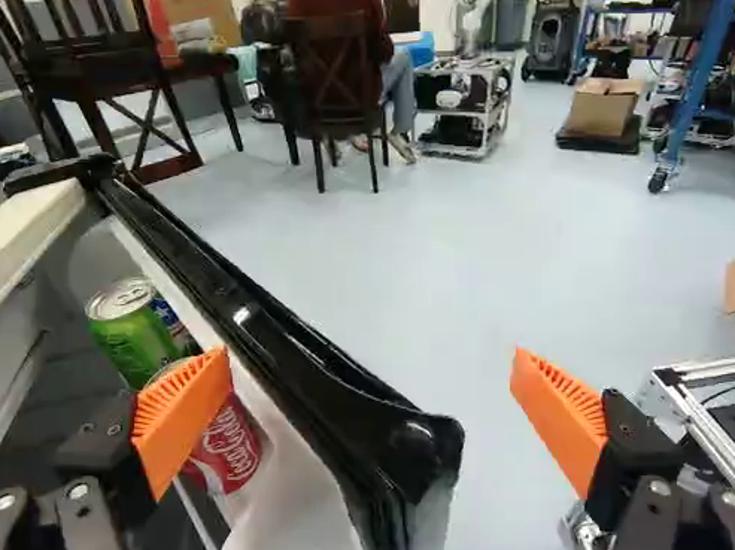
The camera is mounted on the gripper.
Query: What's the actual width across the cardboard box at <604, 103> (centimetres)? A rough figure will do. Write numbers in words.
Result: Thirty-nine centimetres.
